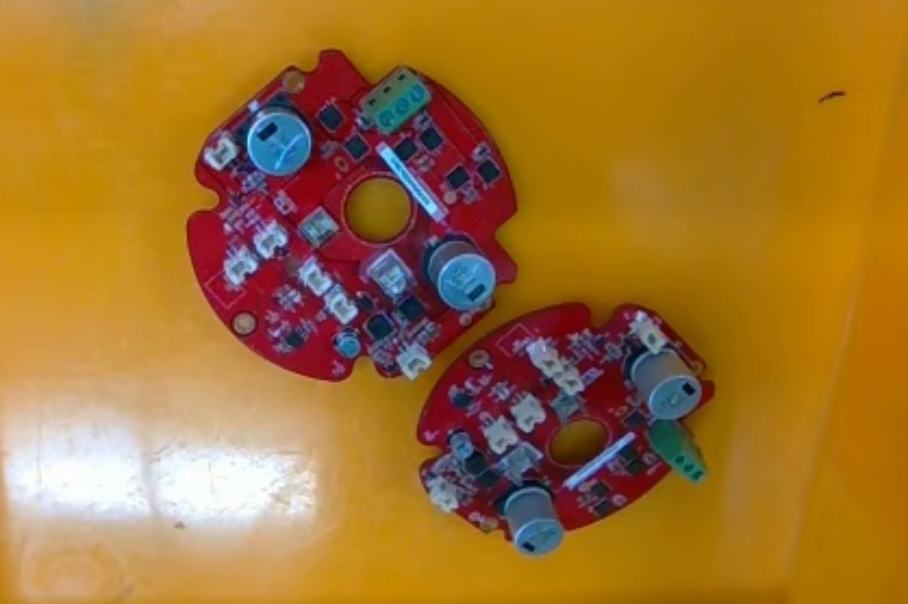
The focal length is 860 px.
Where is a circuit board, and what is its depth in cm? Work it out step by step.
Position in the image: (279, 255)
Endpoints: (233, 329), (468, 110)
Span in pixels = √((468 − 233)² + (329 − 110)²) = 321 px
Physical span ≈ 9.1 cm
Depth = focal length × physical span ÷ span in pixels = 860 × 9.1 ÷ 321 = 24.4 cm
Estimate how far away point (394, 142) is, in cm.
23.5
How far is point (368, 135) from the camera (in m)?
0.233
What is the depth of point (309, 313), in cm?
24.4
